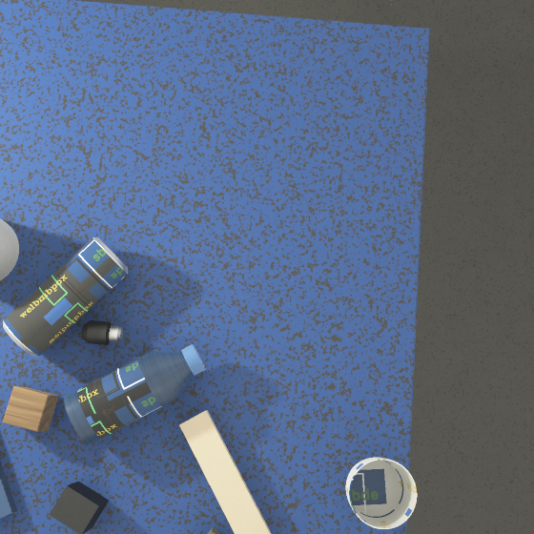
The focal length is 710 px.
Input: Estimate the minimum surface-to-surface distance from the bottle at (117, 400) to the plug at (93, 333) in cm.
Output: 2.9 cm
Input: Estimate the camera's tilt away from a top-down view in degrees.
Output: 11 deg
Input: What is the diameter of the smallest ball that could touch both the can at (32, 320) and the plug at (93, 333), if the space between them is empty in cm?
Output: 0.7 cm
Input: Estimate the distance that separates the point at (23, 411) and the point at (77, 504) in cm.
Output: 10.9 cm
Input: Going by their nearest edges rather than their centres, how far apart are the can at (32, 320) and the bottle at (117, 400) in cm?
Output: 5.2 cm
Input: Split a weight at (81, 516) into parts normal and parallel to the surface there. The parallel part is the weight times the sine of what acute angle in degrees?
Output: 0 deg
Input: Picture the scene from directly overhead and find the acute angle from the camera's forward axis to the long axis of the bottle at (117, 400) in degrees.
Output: 62 deg
